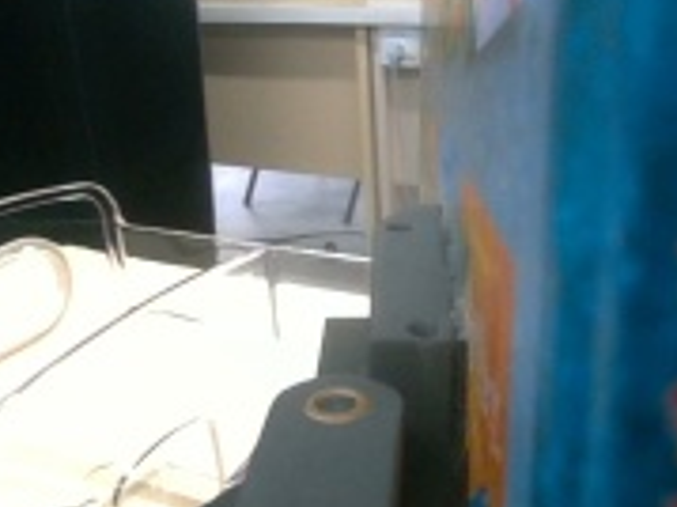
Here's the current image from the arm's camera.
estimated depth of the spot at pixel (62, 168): 61.6 inches
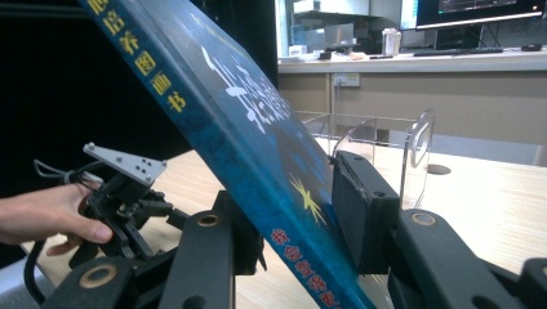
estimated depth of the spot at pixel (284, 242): 2.6 inches
